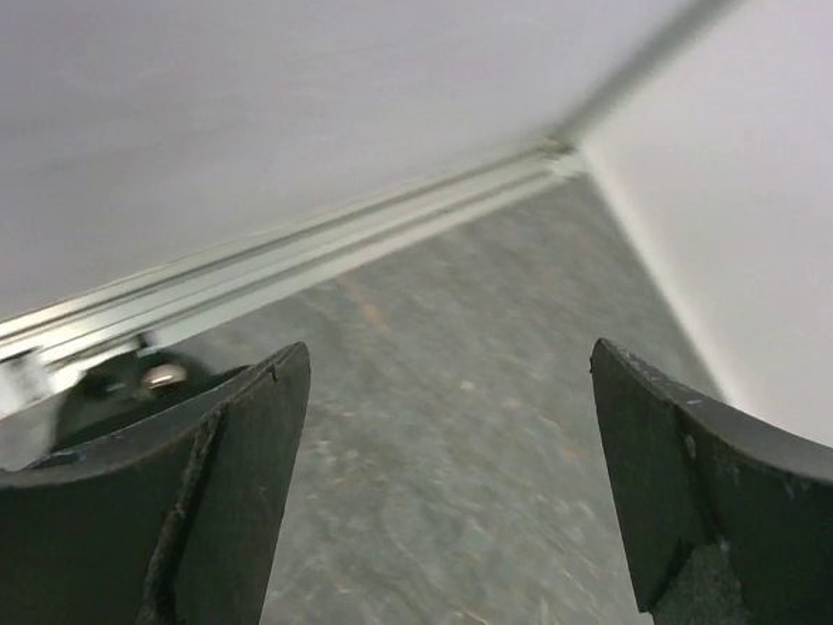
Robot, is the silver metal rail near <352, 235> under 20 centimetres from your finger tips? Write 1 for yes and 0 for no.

0

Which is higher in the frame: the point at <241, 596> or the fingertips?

the fingertips

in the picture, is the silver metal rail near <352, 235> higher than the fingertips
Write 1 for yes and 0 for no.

1

